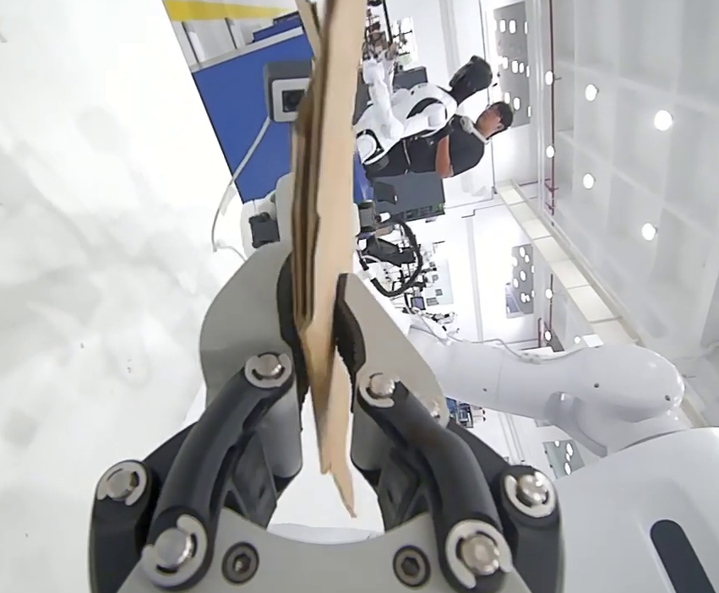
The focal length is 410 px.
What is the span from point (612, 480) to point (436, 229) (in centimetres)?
668.4

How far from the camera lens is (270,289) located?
107 mm

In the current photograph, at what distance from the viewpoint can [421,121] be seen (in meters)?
2.251

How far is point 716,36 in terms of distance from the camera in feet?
12.829

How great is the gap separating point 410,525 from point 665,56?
6369 mm

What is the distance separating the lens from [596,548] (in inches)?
13.26

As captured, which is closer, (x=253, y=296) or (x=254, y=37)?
(x=253, y=296)

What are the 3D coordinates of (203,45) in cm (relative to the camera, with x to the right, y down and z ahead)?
(-85.6, -138.6, 207.7)

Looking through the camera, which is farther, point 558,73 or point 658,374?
point 558,73

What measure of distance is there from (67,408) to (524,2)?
8.450 m

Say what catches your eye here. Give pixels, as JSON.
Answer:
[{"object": "carton", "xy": [327, 165]}]

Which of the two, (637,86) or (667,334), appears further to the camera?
(667,334)

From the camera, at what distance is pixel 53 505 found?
252 mm

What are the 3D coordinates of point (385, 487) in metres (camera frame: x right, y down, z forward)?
(0.006, 0.041, 0.088)

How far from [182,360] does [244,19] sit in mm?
3203

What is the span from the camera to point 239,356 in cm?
9.5

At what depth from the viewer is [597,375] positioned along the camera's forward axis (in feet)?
1.621

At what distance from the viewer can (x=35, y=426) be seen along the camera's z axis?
24.9cm
